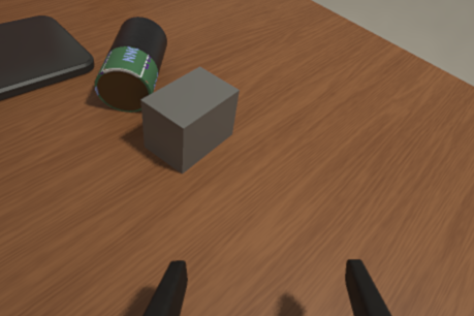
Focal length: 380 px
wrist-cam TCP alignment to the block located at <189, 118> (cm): 3.9 left, 4.0 up
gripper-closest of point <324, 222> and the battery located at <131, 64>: point <324, 222>
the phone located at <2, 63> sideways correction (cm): 16.4 left
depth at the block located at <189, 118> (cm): 19.2
